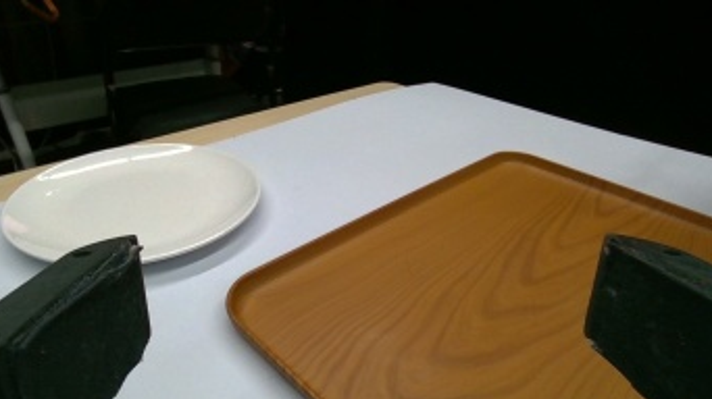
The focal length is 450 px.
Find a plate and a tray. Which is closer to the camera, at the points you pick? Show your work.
Plate: pixel (171, 192), depth ~ 40.0 cm
Tray: pixel (413, 316), depth ~ 28.7 cm
Compare the depths: 28.7 < 40.0
Closer to the camera: tray
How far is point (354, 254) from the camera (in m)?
0.338
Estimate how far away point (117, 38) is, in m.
1.050
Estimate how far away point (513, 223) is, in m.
0.387
